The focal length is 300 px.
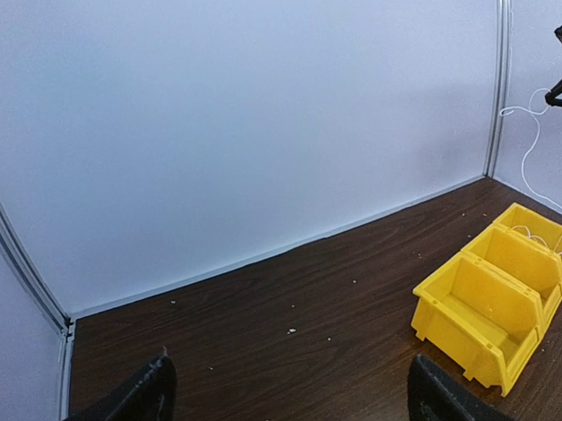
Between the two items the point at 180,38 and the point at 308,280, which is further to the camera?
the point at 308,280

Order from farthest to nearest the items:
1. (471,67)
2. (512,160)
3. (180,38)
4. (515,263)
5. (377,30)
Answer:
1. (512,160)
2. (471,67)
3. (377,30)
4. (515,263)
5. (180,38)

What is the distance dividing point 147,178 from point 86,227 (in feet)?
0.456

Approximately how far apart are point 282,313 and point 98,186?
35.3cm

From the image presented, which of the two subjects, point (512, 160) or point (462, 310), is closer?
point (462, 310)

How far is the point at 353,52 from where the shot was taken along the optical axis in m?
0.485

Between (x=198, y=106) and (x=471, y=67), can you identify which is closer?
(x=198, y=106)

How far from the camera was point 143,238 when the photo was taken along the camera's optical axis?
0.485m

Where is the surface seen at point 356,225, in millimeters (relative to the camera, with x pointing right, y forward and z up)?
(159, 624, -31)

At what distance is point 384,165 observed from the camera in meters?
0.620

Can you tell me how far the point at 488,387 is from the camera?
268mm

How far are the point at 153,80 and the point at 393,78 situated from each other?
17.48 inches

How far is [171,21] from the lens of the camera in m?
0.359

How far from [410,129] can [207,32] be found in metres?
0.462

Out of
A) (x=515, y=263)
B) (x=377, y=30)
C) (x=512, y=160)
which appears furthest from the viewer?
(x=512, y=160)

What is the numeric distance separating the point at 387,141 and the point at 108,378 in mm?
669

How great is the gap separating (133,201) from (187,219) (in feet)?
0.329

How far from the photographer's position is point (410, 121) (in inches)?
23.57

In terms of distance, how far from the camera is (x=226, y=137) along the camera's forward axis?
470mm

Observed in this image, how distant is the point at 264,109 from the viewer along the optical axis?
475mm

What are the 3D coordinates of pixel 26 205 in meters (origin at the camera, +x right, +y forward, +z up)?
(-0.416, 0.373, 0.012)

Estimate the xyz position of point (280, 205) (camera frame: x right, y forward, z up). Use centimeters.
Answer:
(-0.2, 56.4, 0.9)

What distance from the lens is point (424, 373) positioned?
0.252 ft
